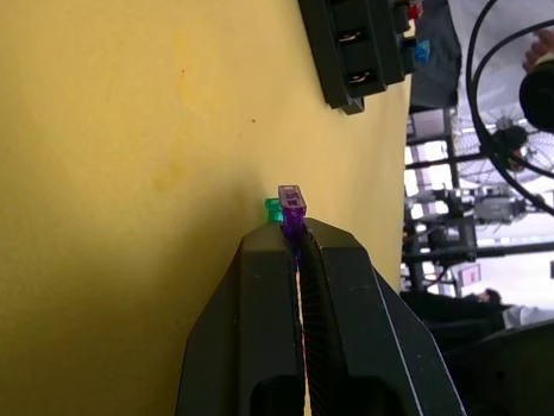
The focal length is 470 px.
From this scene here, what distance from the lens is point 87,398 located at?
0.062 metres

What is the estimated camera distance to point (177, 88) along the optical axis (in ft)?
0.290

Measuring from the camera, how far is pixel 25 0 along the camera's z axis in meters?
0.060

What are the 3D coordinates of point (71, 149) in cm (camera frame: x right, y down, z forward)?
(-2.9, -0.8, 6.4)

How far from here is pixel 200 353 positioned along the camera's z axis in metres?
0.065

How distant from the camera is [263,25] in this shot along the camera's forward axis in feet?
0.436

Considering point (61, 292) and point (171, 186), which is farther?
point (171, 186)

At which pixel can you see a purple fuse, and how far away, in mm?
(290, 202), 101 mm

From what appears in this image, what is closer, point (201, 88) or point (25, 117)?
point (25, 117)

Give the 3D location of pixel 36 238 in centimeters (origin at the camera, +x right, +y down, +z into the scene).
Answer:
(-3.1, 0.4, 5.8)

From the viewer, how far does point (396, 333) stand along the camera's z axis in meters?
0.067

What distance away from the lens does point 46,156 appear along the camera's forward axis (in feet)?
0.198

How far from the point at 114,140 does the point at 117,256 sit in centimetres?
1.8

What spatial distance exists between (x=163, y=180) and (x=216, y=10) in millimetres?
49

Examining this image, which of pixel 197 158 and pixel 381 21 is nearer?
pixel 197 158

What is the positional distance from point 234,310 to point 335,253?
0.019m

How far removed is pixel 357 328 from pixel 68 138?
0.048m

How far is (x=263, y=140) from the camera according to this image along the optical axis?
0.122 meters
